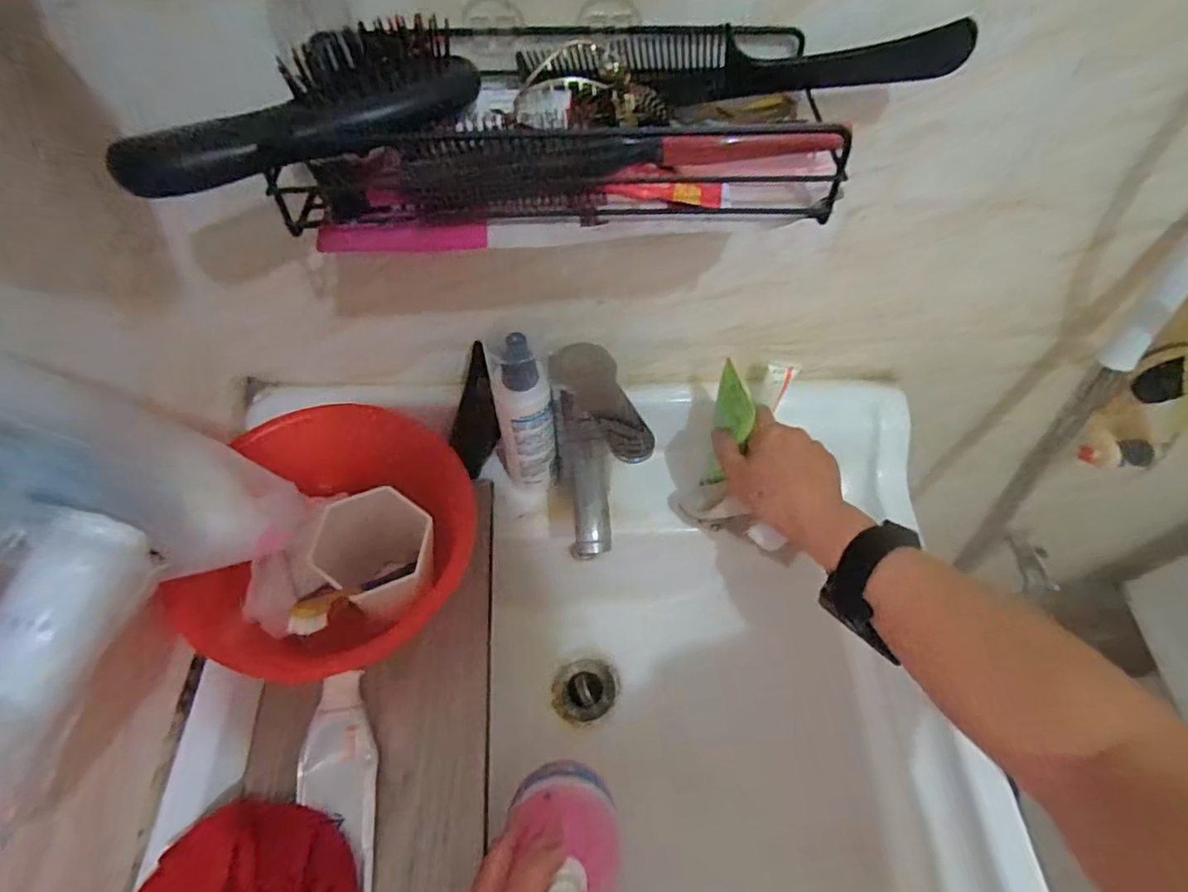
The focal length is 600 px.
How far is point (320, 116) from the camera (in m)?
0.26
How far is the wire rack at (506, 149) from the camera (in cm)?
31.5
